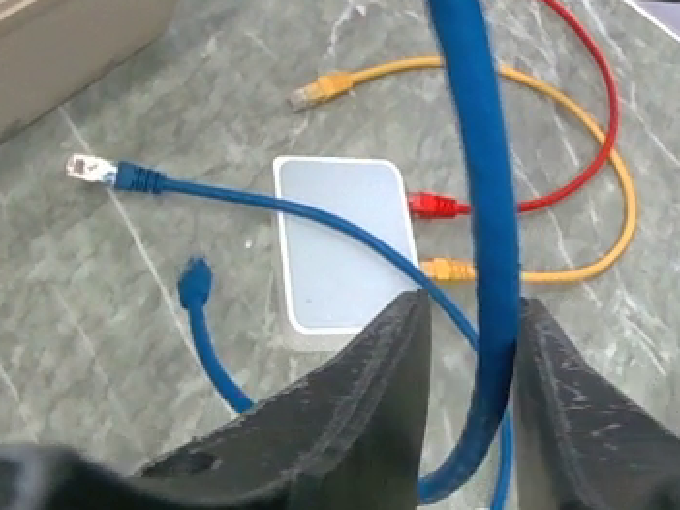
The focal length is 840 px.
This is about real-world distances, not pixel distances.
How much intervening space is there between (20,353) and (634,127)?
408 mm

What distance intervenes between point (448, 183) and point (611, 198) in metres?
0.115

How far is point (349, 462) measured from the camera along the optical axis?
78 mm

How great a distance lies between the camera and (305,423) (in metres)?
0.090

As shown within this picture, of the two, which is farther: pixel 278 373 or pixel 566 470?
pixel 278 373

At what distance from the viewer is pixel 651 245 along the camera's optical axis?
20.28 inches

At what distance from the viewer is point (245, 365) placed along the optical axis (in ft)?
1.366

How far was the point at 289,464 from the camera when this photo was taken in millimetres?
78

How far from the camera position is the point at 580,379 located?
99 mm

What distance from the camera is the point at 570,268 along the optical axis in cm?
49.1

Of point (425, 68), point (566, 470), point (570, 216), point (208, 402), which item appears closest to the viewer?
point (566, 470)

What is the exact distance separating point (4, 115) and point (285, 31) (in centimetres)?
18.0

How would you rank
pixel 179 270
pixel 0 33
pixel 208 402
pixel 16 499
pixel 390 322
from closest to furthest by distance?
pixel 16 499 → pixel 390 322 → pixel 0 33 → pixel 208 402 → pixel 179 270

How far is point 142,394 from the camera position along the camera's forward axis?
0.399m

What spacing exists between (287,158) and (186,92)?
0.258 ft

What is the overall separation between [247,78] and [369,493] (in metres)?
0.445

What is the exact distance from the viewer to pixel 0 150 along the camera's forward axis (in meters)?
0.446

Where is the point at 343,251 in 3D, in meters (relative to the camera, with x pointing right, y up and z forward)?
(0.004, 0.002, 0.433)

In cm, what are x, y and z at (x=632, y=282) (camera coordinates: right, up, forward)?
(18.1, -1.7, 49.7)

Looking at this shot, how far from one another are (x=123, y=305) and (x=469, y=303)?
0.176 metres

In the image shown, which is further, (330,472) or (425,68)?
(425,68)

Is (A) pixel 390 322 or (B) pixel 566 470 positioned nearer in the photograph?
(B) pixel 566 470

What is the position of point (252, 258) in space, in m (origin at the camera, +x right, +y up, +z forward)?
(-0.042, -0.002, 0.446)
